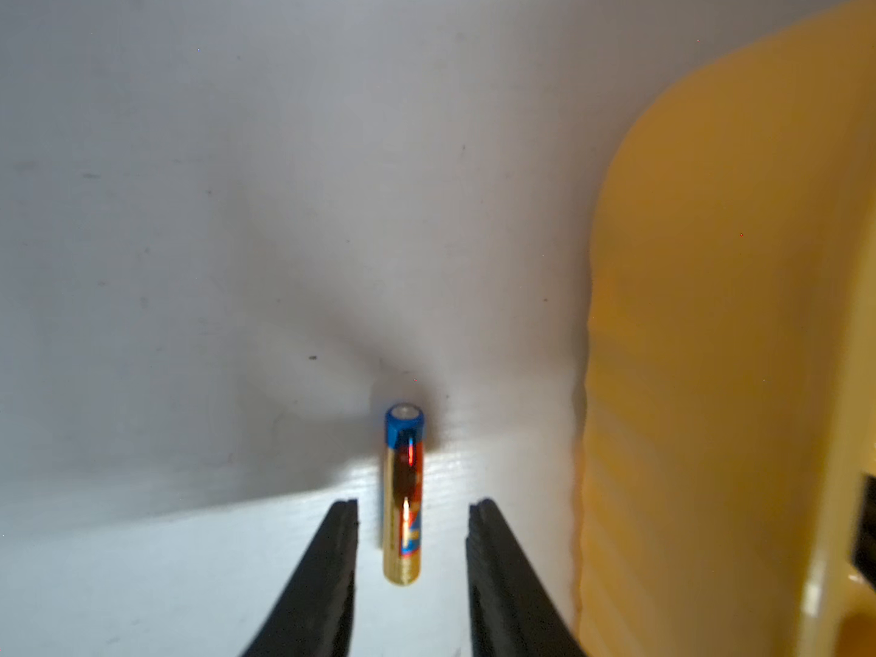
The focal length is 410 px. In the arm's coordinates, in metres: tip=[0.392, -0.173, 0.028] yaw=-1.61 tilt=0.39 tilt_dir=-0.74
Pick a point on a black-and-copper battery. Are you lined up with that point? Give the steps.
Black-and-copper battery: pixel (403, 417)
Where the gripper would land: (411, 501)
Gap right in the picture: about -0.002 m
Gap up in the picture: about 0.020 m
Picture right, in the arm's axes = (cos(yaw), sin(yaw)) = (cos(-1.61), sin(-1.61)) = (-0.039, -0.999)
Picture up, in the arm's axes = (-sin(yaw), cos(yaw)) = (0.999, -0.039)
Move = gap right * picture right + gap up * picture up = -0.002 * (-0.039, -0.999) + 0.020 * (0.999, -0.039) = (0.020, 0.001) m
Goal = tip + move = (0.392, -0.173) + (0.020, 0.001) = (0.412, -0.172) m
Distance to move = sqrt(0.020^2 + 0.001^2) = 0.02002 m
Lined up (within 0.02 m)? 0.02002 >= 0.02, so no
